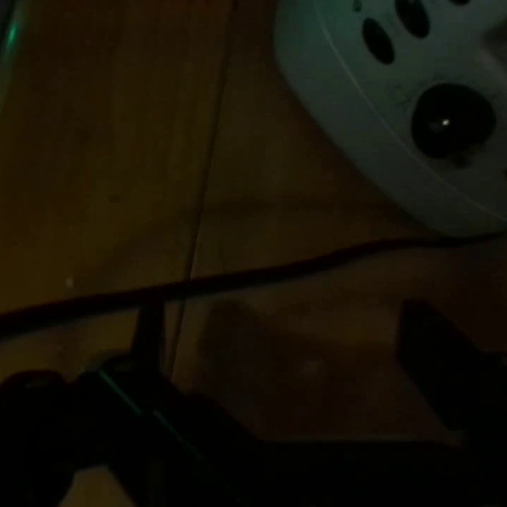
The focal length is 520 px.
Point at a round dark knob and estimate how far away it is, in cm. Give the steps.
Location: (454, 118)
Edge pixels: (434, 85), (466, 151)
Apparent span = sqrt((466 - 434)^2 + (151 - 85)^2) = 73 px
True span: about 2.5 cm
Depth = focal length * true span / apparent span = 520 * 2.5 / 73 = 17.8 cm
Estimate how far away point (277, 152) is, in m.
0.219
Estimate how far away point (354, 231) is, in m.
0.223
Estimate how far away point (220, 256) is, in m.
0.202
